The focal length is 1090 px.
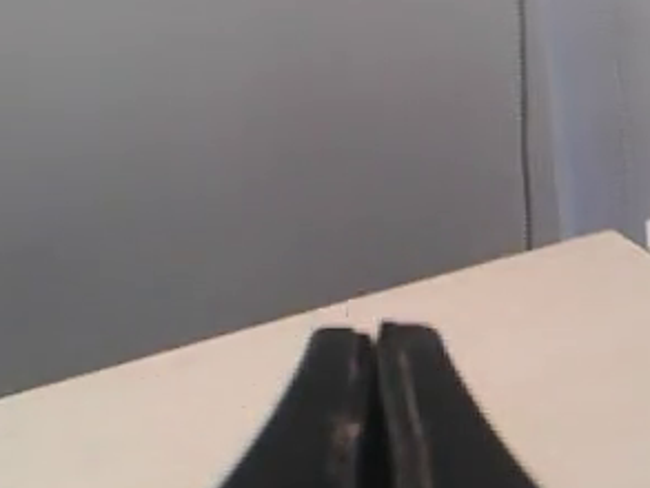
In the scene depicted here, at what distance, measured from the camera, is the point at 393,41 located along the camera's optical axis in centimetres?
93.8

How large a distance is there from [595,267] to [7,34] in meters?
0.486

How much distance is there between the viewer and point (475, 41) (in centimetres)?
95.4

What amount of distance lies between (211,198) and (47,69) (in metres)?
0.177

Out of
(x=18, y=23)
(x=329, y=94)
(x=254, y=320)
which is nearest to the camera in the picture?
(x=18, y=23)

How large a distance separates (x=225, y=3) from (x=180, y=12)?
3.7cm

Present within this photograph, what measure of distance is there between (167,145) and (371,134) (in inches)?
7.05

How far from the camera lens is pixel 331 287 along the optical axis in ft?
3.342

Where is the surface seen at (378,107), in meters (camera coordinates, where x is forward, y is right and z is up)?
(0.959, 0.047, 0.120)

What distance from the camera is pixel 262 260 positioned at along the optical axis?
0.993 metres

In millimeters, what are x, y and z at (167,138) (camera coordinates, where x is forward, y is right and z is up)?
(927, -133, 89)

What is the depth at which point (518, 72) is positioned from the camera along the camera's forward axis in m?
0.974

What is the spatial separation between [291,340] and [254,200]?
0.914ft

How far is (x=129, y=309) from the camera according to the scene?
3.223 ft

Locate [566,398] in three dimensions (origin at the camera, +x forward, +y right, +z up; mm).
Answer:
(596, 130, -82)

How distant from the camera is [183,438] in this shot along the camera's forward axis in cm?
62.3

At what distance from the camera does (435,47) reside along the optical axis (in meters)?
0.949

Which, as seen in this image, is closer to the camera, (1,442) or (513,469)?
(513,469)

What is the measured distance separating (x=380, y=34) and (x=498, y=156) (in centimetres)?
16.7

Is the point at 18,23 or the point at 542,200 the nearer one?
the point at 18,23

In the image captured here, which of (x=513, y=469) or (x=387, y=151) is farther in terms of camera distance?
(x=387, y=151)

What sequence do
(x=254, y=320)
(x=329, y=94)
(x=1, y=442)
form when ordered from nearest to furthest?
(x=1, y=442) < (x=329, y=94) < (x=254, y=320)

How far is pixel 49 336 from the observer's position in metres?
0.974
